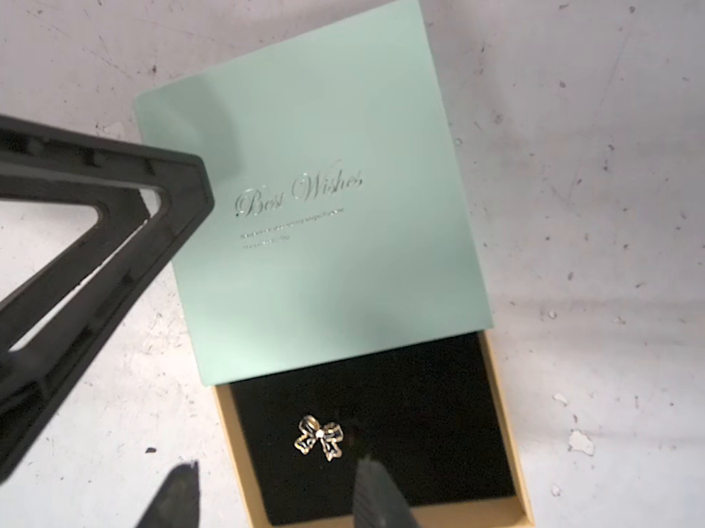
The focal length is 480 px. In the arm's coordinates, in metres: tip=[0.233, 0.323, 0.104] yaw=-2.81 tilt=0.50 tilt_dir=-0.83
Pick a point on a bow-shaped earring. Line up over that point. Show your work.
Bow-shaped earring: at (327, 432)
Where the gripper would land: (332, 365)
Error right in the image ≈ -0.001 m
Error up in the image ≈ -0.025 m
Image right, in the arm's axes = (cos(yaw), sin(yaw)) = (cos(-2.81), sin(-2.81)) = (-0.946, -0.326)
Image up, in the arm's axes = (-sin(yaw), cos(yaw)) = (0.326, -0.946)
Move = error right × image right + error up × image up = -0.001 × (-0.946, -0.326) + (-0.025) × (0.326, -0.946) = (-0.007, 0.024) m
Target = tip + move = (0.233, 0.323) + (-0.007, 0.024) = (0.226, 0.347) m
Length of the move = √((-0.007)² + 0.024²) = 0.025 m
Lined up before moving (within 0.02 m)? 0.025 ≥ 0.02, so no
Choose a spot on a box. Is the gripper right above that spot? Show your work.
Box: at (460, 517)
Where the gripper would land: (332, 365)
Error right in the image ≈ 0.044 m
Error up in the image ≈ -0.046 m
Image right, in the arm's axes = (cos(yaw), sin(yaw)) = (cos(-2.81), sin(-2.81)) = (-0.946, -0.326)
Image up, in the arm's axes = (-sin(yaw), cos(yaw)) = (0.326, -0.946)
Move = error right × image right + error up × image up = 0.044 × (-0.946, -0.326) + (-0.046) × (0.326, -0.946) = (-0.057, 0.029) m
Target = tip + move = (0.233, 0.323) + (-0.057, 0.029) = (0.176, 0.352) m
Length of the move = √((-0.057)² + 0.029²) = 0.064 m
Lined up (within 0.02 m)? 0.064 ≥ 0.02, so no
